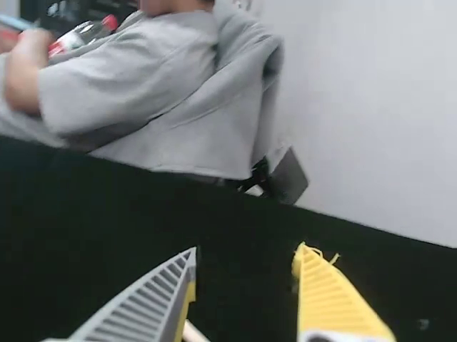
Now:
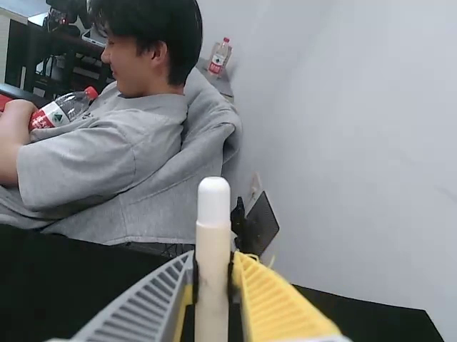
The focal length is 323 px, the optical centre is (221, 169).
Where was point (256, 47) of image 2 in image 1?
out of view
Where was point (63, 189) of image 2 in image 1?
[91, 113]
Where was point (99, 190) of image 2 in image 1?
[130, 116]
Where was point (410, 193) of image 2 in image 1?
out of view
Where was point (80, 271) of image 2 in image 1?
[118, 190]
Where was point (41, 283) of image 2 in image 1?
[75, 201]
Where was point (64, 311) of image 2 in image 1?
[104, 229]
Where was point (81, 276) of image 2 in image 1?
[120, 196]
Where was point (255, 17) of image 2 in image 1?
out of view
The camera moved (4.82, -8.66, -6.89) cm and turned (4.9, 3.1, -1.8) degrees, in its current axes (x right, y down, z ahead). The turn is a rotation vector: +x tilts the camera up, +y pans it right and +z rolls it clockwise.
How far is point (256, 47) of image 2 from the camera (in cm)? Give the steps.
Same point in image 1: out of view, so can't triangulate
Estimated depth: about 156.7 cm
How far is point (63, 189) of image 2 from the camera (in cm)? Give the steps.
Same point in image 1: (91, 113)
Lens distortion: small
Without the rotation = (91, 113) rotated by (-4.9, -3.1, 1.8) degrees = (73, 136)
Shift in y = 136 - 189 = -53 px
Pixels from centre = 136 - 169 = -33 px
Depth = (focal length * move down - pixels from centre * move ahead) / shift = (323 * (-8.66) - (-33) * (-6.89)) / (-53) = (-2797.18 - 227.37) / (-53) = -3024.55 / (-53) = 57.1 cm
